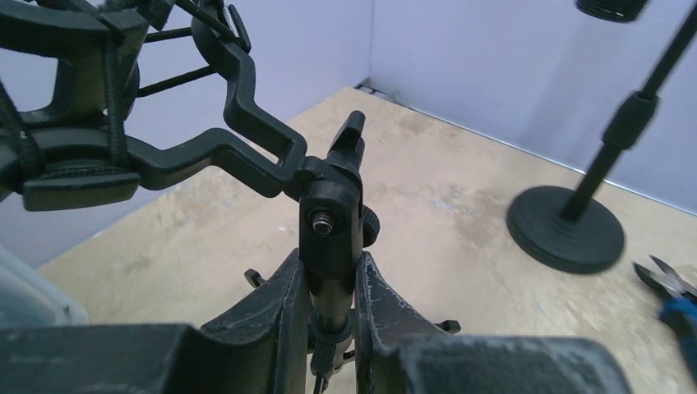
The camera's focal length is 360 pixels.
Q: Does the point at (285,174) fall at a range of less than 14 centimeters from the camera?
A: yes
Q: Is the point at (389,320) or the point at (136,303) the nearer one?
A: point at (389,320)
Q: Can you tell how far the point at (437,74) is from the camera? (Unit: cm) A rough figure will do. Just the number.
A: 55
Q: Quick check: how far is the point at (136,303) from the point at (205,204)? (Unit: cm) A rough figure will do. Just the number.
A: 12
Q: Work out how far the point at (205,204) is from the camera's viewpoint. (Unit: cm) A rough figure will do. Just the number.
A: 39
